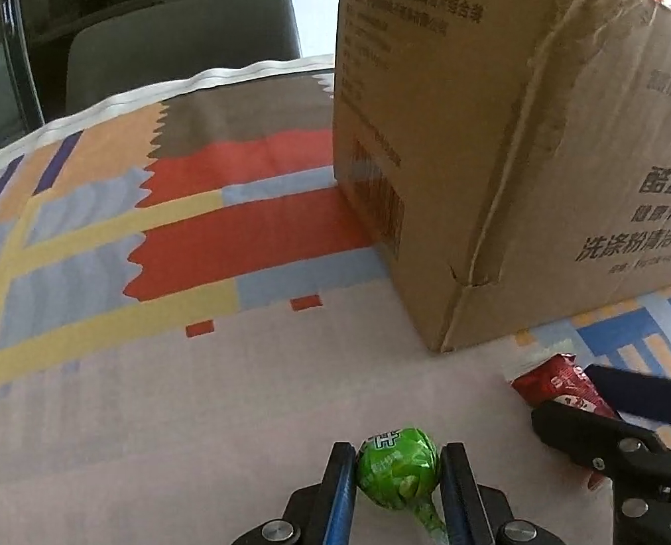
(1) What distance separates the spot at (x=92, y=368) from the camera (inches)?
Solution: approximately 6.4 in
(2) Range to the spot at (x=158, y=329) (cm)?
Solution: approximately 17.6 cm
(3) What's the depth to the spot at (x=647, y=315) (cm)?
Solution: approximately 17.9 cm
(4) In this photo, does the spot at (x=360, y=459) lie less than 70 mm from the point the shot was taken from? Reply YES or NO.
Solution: NO
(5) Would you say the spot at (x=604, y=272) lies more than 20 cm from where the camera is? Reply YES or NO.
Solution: NO
